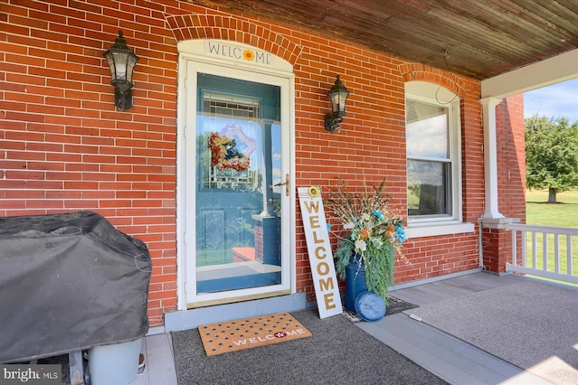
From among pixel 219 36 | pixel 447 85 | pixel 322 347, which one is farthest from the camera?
pixel 447 85

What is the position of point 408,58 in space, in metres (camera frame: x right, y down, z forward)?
(1.56, -1.75, 3.90)

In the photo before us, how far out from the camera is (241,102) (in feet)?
9.84

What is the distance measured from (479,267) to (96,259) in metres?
5.04

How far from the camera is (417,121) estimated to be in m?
4.24

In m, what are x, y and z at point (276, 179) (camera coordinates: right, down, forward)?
(-0.13, -0.14, 3.13)

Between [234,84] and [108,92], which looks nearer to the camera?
[108,92]

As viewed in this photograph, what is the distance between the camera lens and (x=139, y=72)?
2494 millimetres

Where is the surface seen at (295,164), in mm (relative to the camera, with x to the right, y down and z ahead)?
(67, -288, 3123)

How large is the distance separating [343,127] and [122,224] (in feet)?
7.97

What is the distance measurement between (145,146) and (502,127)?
5275 millimetres

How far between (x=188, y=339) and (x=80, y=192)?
4.71 feet

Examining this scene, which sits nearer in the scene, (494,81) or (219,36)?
(219,36)

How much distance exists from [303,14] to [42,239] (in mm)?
2772

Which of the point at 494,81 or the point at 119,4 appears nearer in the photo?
the point at 119,4

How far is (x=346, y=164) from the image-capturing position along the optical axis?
11.3ft

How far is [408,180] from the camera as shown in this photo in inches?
163

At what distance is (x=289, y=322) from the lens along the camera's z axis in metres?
2.74

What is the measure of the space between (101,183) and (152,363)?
4.61 feet

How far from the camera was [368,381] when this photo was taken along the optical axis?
1876 millimetres

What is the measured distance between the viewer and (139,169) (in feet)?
8.15

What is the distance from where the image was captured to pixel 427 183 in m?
4.36

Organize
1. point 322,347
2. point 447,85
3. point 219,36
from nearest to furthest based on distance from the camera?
point 322,347, point 219,36, point 447,85
